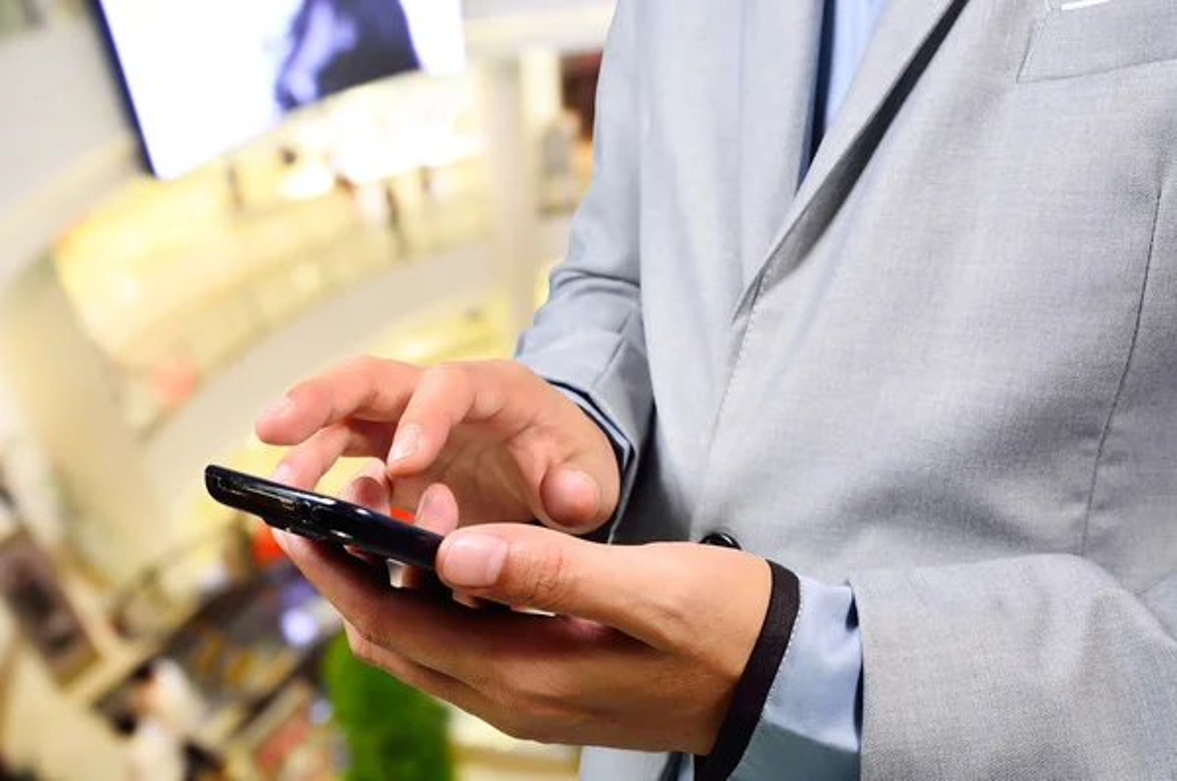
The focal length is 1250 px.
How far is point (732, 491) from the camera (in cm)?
54.0
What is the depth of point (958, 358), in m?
0.505
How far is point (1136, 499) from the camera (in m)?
0.498
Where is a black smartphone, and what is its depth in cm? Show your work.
Pixel: (324, 519)
Edge pixels: (204, 479), (436, 554)
Size in pixels = √((436 − 204)² + (554 − 479)²) = 244 px
Actual size ≈ 8.4 cm
Distance = focal length × actual size / size in pixels = 1250 × 8.4 / 244 = 43.0 cm
